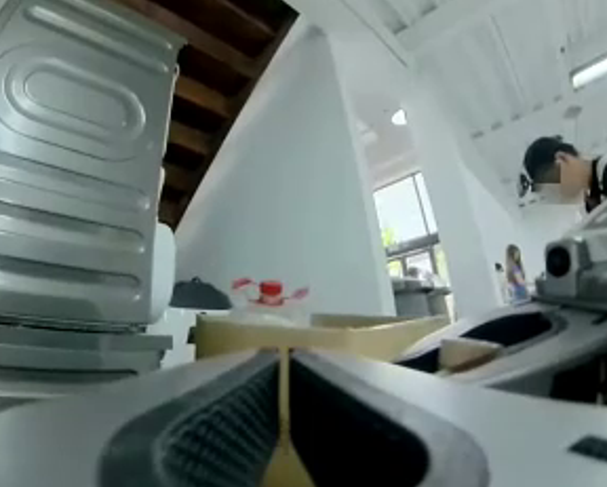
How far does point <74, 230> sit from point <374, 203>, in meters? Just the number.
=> 1.07
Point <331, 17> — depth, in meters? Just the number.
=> 1.44
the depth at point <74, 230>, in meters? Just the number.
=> 0.51
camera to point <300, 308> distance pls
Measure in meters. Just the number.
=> 0.85
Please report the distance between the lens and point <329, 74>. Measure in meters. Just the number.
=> 1.46
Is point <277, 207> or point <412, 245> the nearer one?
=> point <277, 207>
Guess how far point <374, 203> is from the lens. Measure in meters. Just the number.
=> 1.30
